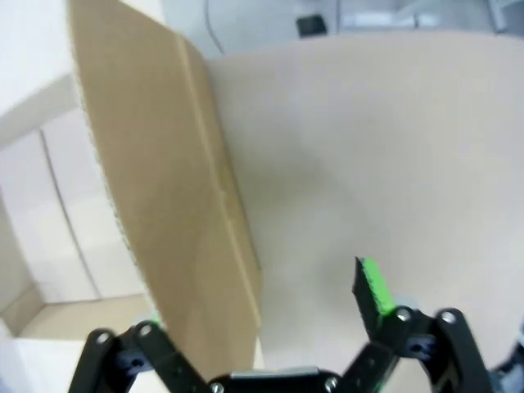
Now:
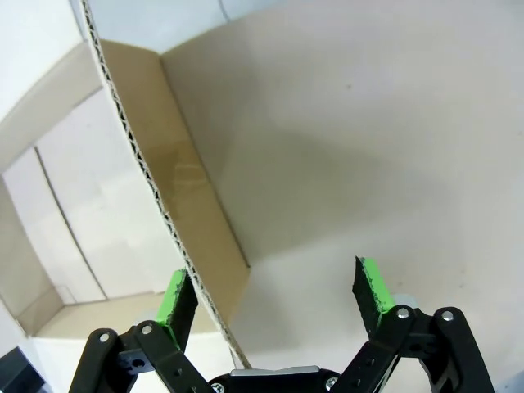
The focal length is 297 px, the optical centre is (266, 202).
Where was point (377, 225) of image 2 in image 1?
[377, 239]
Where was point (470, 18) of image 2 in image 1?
[469, 76]
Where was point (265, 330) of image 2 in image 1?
[268, 331]
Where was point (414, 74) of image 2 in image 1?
[421, 118]
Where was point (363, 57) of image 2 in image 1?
[384, 99]
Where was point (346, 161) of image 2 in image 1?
[360, 183]
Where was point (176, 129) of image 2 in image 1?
[218, 137]
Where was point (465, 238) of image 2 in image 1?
[444, 253]
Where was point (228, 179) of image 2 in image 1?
[255, 189]
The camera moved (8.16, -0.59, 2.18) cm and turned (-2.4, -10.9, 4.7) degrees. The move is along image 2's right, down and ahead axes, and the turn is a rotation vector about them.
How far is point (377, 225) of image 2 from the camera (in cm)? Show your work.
Match in image 1: (377, 239)
Lens distortion: too large to triangulate
Depth by eye ≈ 26.7 cm
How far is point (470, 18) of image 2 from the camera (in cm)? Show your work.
Match in image 1: (469, 76)
Lens distortion: too large to triangulate
Depth by eye ≈ 19.5 cm
